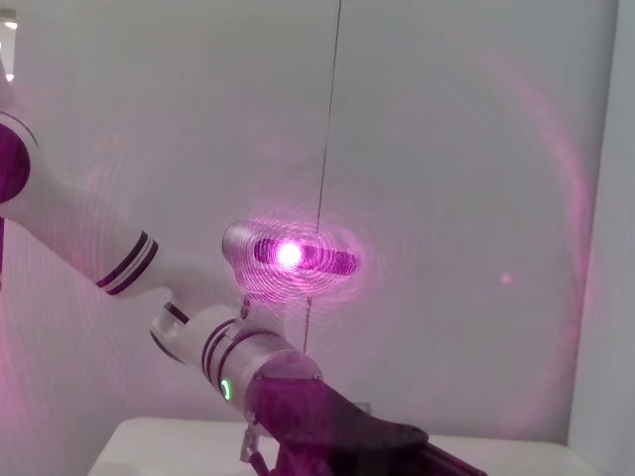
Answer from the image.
### Camera-to-surface at <121, 78> range (inches)? Number only.
29.2

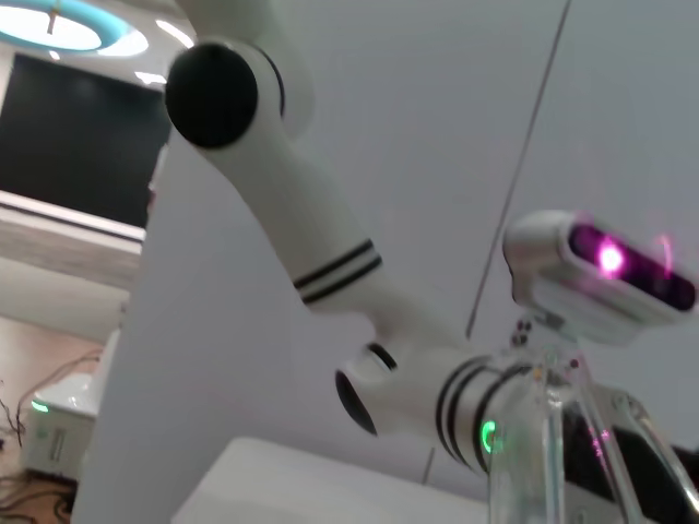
### Camera-to-surface at <146, 51> range (inches)? Number only.
161.5

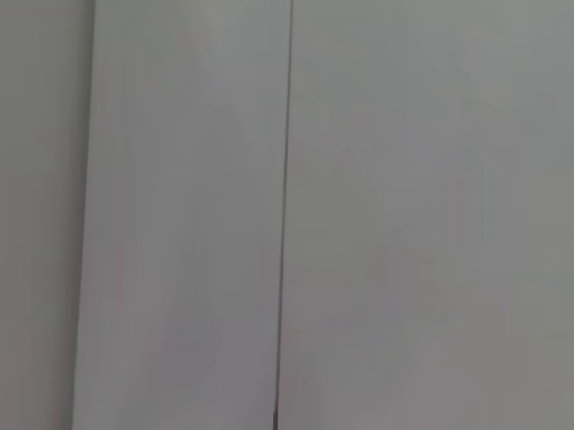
### Camera-to-surface at <158, 211> range (inches)? Number only.
31.4

